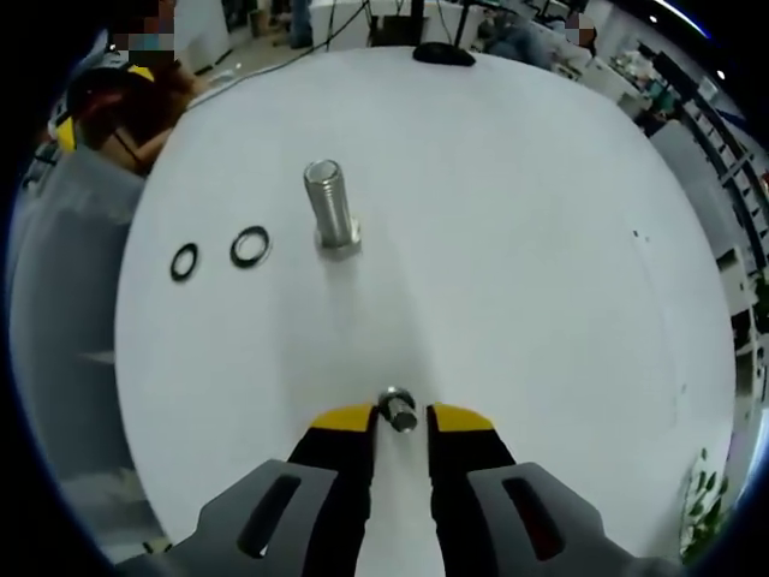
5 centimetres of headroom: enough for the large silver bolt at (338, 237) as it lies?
No.

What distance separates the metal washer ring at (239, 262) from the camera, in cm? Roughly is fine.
16 centimetres.

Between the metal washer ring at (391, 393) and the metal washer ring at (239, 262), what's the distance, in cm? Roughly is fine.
14 centimetres.

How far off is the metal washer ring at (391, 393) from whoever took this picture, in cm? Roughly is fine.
14 centimetres.

